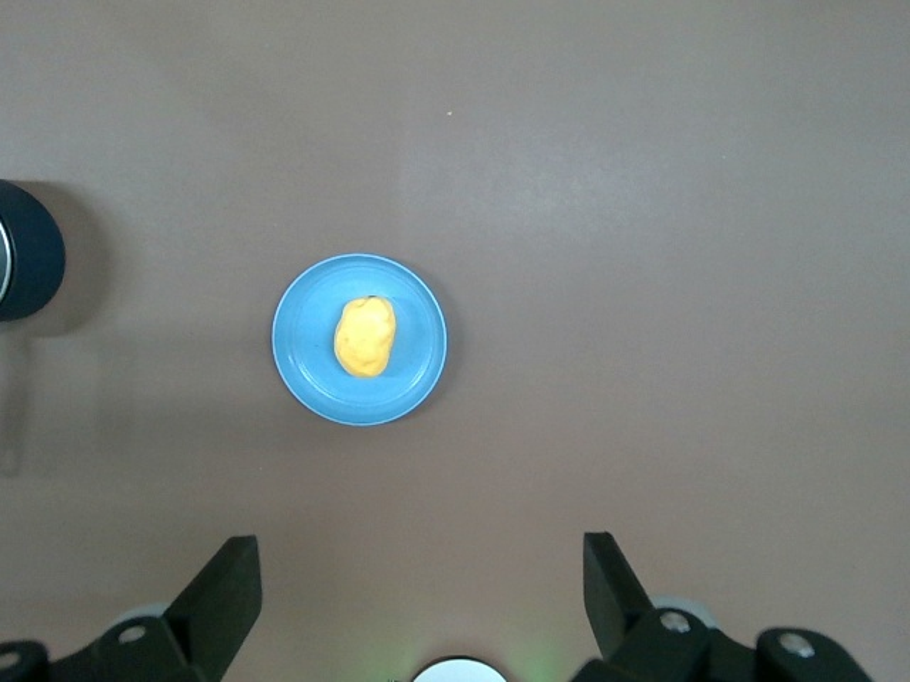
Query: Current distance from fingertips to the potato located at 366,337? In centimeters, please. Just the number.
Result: 44.6
